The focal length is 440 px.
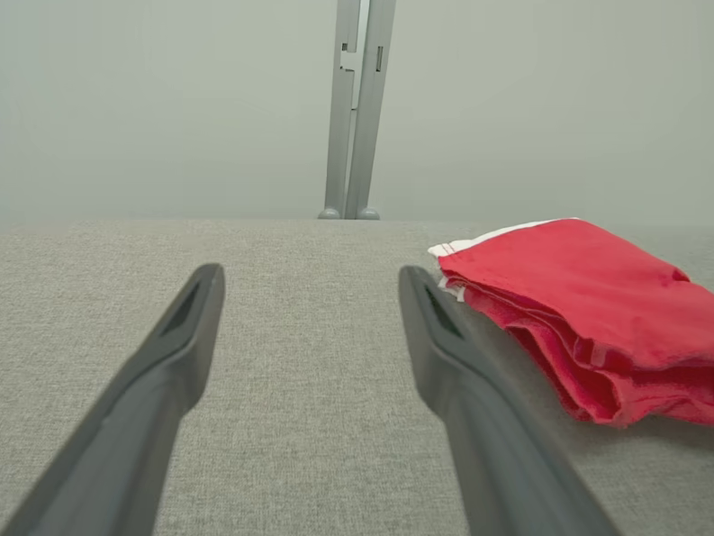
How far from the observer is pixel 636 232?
1.617 ft

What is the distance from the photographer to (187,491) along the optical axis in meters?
0.191

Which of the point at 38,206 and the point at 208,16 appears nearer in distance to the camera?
the point at 208,16

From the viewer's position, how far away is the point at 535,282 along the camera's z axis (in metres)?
0.265

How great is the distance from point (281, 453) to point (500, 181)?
702mm

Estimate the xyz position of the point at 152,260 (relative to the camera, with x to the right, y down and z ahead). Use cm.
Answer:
(-16.6, -0.6, 33.9)

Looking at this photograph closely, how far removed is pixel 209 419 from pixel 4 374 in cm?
12.8

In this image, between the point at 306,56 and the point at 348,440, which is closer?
the point at 348,440

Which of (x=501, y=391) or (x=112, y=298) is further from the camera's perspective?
(x=112, y=298)

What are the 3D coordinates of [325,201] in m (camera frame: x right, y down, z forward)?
(-0.056, -0.118, 0.768)

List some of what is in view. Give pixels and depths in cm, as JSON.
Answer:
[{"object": "garment", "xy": [631, 324], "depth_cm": 22.9}]

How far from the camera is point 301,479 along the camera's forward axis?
0.204m

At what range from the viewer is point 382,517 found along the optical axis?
0.644 feet

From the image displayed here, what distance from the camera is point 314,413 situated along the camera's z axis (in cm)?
23.4

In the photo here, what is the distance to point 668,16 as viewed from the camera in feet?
2.290

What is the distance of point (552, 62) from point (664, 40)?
7.12 inches

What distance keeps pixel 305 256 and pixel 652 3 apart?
692mm

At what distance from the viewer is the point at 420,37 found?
2.137 ft
